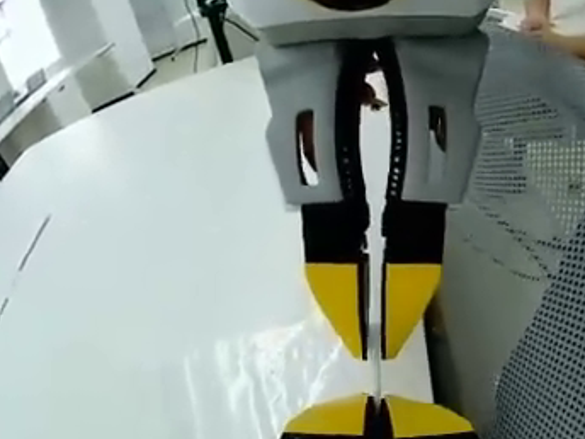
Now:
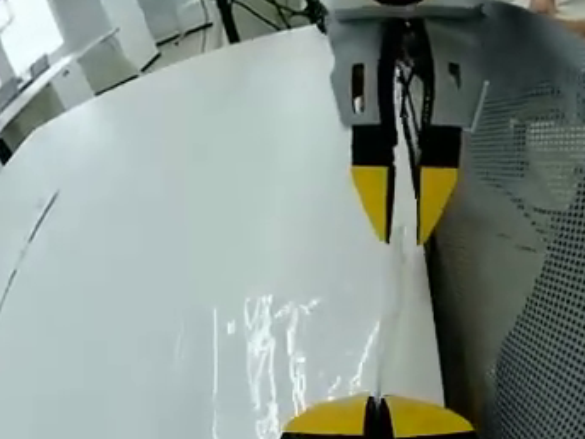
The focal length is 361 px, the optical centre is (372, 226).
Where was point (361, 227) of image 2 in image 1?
hidden
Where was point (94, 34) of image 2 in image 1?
[90, 49]
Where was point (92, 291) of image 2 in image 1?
[86, 319]
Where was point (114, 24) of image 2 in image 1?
[110, 39]
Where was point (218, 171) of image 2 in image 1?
[210, 197]
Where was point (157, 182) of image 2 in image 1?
[149, 208]
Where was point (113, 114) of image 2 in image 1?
[108, 134]
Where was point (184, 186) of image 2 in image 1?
[176, 212]
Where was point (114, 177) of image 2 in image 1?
[107, 201]
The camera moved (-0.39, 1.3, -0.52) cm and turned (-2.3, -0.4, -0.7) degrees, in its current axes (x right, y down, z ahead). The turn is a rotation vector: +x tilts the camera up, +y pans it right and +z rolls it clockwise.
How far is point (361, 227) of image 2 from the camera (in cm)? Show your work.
Same point in image 1: hidden, so can't triangulate
Depth ≈ 29.3 cm
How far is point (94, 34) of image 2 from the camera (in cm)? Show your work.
Same point in image 1: (90, 49)
Lens distortion: too large to triangulate
Depth ≈ 280.0 cm
